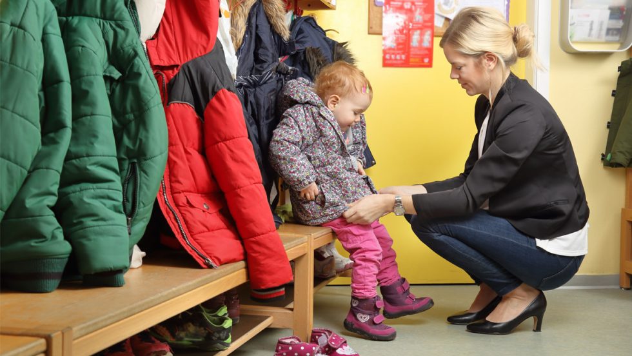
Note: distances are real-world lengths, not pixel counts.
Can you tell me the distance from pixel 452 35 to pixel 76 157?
60.4 inches

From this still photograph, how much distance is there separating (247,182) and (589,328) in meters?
1.57

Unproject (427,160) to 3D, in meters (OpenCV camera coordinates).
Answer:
(0.58, -0.09, 3.21)

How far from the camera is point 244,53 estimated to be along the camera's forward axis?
95.5 inches

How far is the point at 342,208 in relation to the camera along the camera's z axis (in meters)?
2.28

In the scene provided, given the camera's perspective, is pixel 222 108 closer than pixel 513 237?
Yes

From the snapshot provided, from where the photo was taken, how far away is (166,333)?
1.58 m

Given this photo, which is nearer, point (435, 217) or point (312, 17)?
point (435, 217)

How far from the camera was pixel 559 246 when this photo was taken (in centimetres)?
222

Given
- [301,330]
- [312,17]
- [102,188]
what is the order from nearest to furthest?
1. [102,188]
2. [301,330]
3. [312,17]

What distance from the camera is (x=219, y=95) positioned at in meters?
1.60

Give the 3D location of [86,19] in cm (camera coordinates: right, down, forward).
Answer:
(-48, -33, 129)

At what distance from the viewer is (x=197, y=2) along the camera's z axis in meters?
1.64

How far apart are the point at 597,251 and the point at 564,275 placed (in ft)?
3.67

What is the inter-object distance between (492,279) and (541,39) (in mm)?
1457

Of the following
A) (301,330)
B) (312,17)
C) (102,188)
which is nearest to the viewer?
(102,188)

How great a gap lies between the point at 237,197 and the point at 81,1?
583 mm

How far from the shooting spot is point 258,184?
1.64 metres

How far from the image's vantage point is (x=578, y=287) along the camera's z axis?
320 centimetres

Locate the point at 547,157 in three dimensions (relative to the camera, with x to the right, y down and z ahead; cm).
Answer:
(82, -7, 220)

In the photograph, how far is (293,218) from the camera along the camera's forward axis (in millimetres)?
2402

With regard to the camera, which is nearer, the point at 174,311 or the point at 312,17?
the point at 174,311

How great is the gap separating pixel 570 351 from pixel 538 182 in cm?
58
